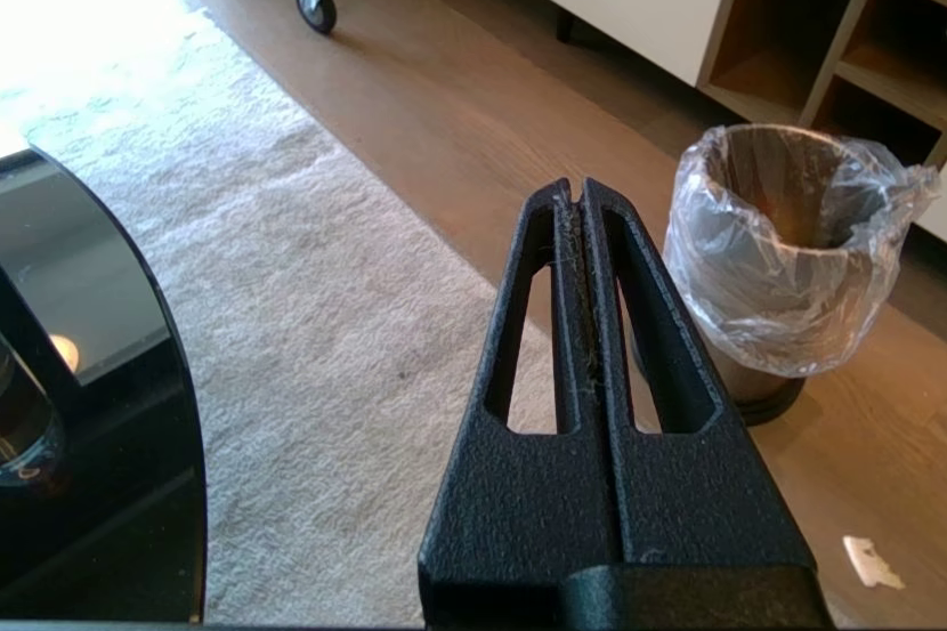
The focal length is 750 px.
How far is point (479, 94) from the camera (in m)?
1.362
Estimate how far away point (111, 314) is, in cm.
43.7
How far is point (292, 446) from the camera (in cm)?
87.4
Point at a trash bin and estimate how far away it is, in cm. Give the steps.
Location: (786, 269)
Endpoints: (669, 211), (878, 313)
Apparent size = √((878 - 669)² + (313 - 211)²) = 233 px
Real size ≈ 22.2 cm
Depth = focal length × real size / apparent size = 750 × 22.2 / 233 = 71.5 cm
